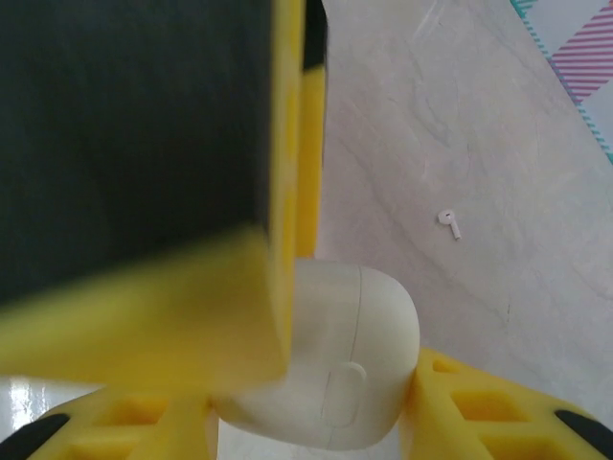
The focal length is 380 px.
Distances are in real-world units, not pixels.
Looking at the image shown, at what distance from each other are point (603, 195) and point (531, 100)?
152 millimetres

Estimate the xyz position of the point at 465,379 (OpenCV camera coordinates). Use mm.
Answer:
(32, 29, 74)

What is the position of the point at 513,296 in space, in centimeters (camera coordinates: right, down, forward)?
(21.1, 6.5, 37.2)

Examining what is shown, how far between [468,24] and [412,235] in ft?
1.197

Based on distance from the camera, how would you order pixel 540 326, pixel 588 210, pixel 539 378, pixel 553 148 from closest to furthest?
pixel 539 378 → pixel 540 326 → pixel 588 210 → pixel 553 148

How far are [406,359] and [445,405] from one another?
1.1 cm

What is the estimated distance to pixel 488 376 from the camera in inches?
2.92

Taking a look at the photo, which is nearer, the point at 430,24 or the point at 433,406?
the point at 433,406

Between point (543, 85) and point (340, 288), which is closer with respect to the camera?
point (340, 288)

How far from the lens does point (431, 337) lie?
33.5 cm

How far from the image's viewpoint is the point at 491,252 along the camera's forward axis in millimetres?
387

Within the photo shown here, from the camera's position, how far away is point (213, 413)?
0.079 metres

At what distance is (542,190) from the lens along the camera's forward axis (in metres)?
0.439

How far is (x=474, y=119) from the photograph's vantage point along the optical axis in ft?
1.505

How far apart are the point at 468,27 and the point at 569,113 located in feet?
0.601

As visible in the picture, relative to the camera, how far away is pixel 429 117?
442 mm

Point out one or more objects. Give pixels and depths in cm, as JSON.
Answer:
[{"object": "white charging case", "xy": [355, 354], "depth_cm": 7.2}]

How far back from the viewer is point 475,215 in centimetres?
40.1
